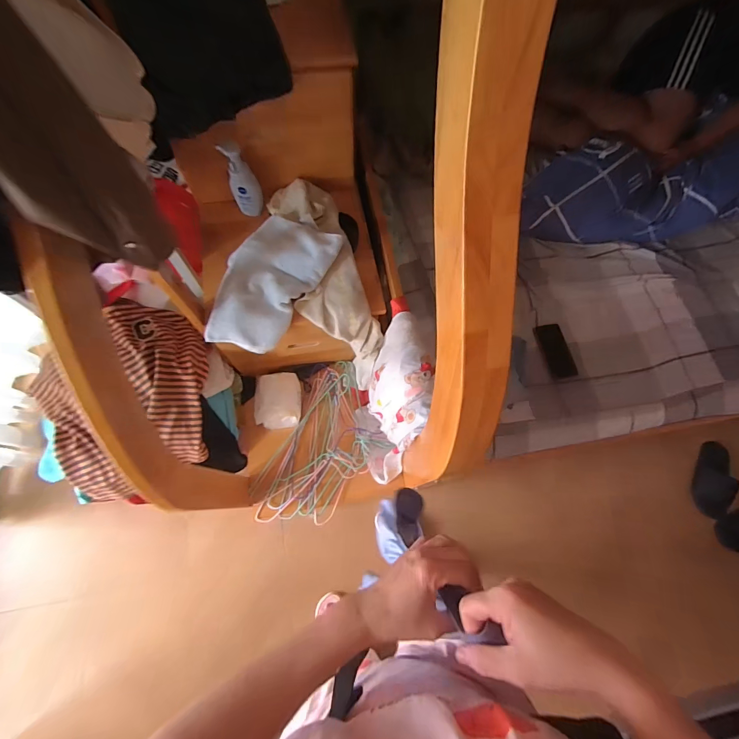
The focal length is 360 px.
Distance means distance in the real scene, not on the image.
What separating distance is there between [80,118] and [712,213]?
1.494 m

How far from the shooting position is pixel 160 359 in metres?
0.768

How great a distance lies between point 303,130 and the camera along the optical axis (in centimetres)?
77.9

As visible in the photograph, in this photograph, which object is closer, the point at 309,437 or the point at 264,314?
the point at 264,314

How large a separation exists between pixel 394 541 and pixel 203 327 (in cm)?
55.6

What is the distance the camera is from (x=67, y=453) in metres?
0.739

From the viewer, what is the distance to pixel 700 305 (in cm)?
113.9

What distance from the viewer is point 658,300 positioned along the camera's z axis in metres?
1.070

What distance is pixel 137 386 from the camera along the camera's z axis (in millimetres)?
750

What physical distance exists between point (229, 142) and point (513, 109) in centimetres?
67.4

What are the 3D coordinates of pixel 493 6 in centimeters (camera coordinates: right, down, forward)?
(8.4, -24.5, 24.6)

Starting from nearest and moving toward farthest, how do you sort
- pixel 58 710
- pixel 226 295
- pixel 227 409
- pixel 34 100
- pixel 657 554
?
pixel 34 100 < pixel 226 295 < pixel 227 409 < pixel 58 710 < pixel 657 554

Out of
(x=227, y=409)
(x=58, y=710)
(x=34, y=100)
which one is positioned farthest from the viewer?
(x=58, y=710)

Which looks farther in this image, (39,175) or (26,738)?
(26,738)

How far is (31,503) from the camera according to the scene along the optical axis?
1177mm

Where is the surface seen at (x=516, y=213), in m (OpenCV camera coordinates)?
(0.132, -0.140, 0.327)

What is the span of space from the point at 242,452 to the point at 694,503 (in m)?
1.556

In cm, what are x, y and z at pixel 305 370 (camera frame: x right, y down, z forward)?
(-17.7, 0.4, 100.6)

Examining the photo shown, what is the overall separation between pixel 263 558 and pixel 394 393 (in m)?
0.802

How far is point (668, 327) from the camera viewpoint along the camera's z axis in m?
1.057

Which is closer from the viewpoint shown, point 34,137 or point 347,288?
point 34,137

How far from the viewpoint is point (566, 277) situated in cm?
110.1

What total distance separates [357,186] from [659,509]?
4.901ft
